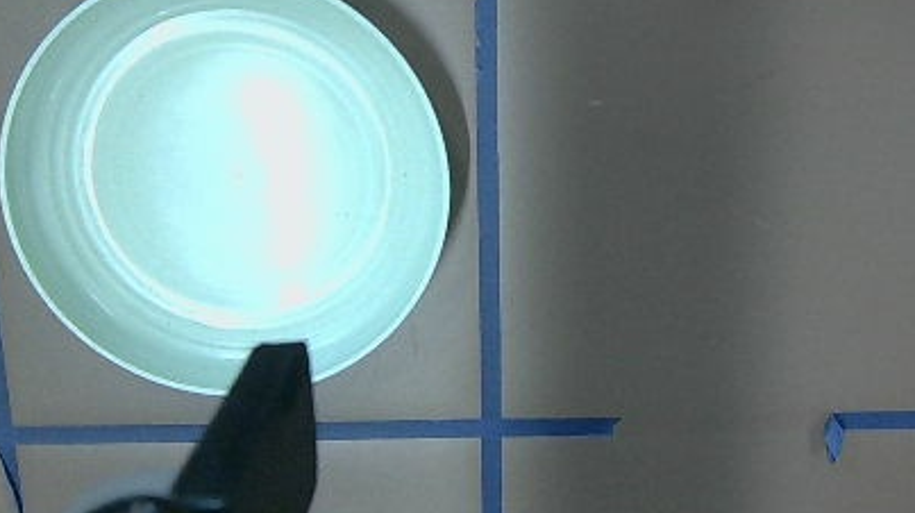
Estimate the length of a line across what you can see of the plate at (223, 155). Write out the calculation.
True span ≈ 19.8 cm
Edge pixels: (2, 207), (442, 143)
Span in the image = √((442 − 2)² + (207 − 143)²) = 445 px
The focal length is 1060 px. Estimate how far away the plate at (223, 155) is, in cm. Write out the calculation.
Depth = focal length × true span / span in the image = 1060 × 19.8 / 445 = 47.2 cm
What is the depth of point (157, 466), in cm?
52.7
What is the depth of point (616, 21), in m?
0.48
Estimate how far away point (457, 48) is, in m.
0.48
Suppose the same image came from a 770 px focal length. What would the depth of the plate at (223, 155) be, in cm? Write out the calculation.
Depth = focal length × true span / span in the image = 770 × 19.8 / 445 = 34.3 cm
